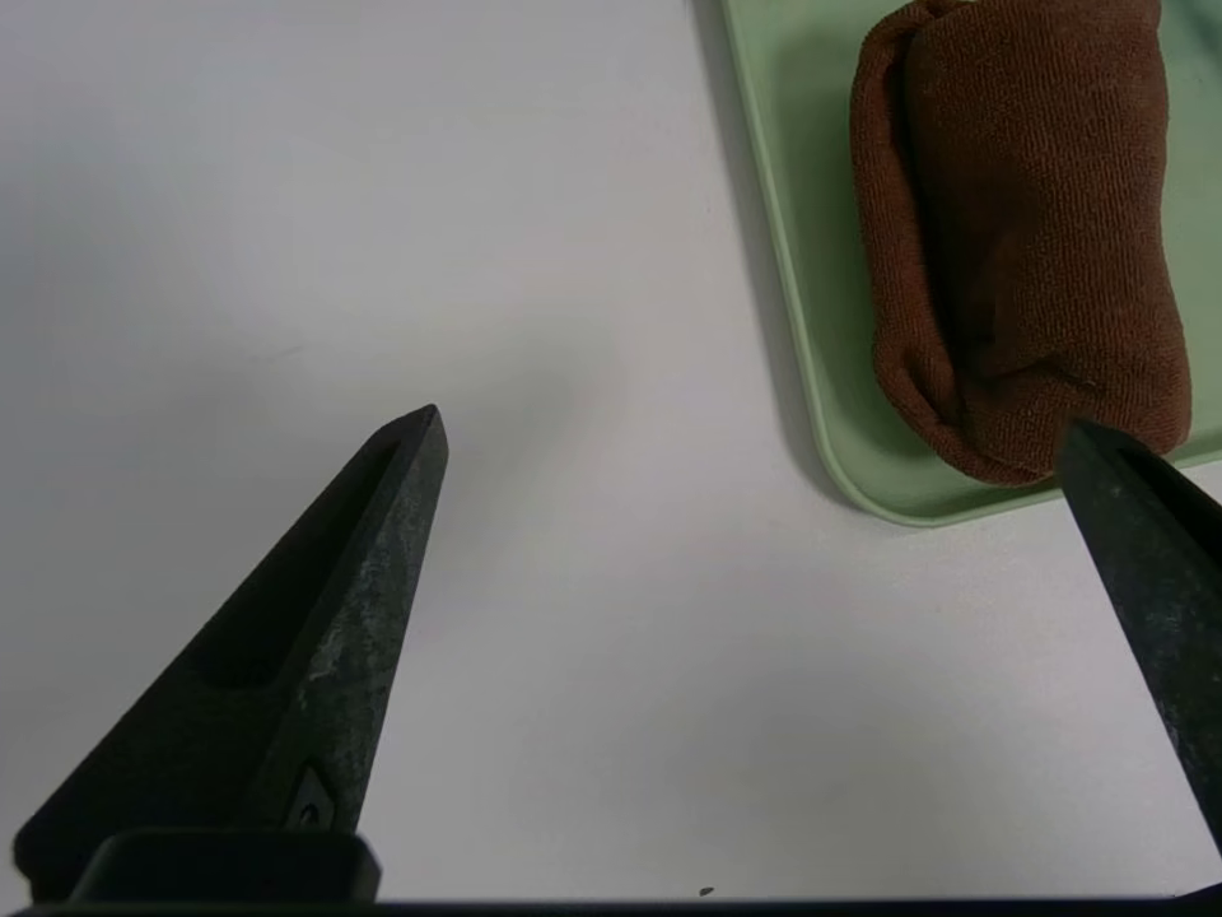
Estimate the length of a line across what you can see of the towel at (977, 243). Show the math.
Actual size ≈ 7.2 cm
Opposite edges: (866, 252), (1161, 229)
Size in pixels = √((1161 - 866)² + (252 - 229)²) = 296 px
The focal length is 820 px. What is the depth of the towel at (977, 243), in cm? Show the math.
Depth = focal length × actual size / size in pixels = 820 × 7.2 / 296 = 19.9 cm
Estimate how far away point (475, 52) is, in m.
0.25
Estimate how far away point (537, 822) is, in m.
0.25
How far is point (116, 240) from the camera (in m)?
0.23
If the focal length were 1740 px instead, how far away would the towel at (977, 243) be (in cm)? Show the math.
Depth = focal length × actual size / size in pixels = 1740 × 7.2 / 296 = 42.3 cm
